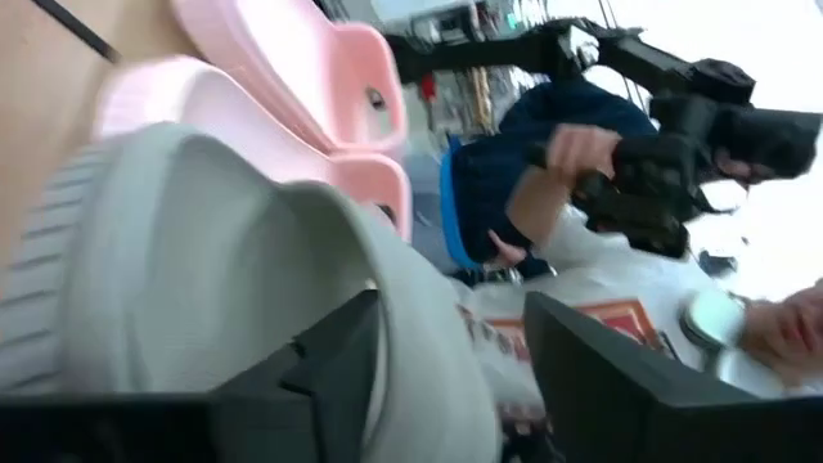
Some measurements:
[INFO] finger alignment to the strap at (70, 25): left: 24.0 cm, up: 9.3 cm
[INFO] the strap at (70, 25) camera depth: 27.4 cm
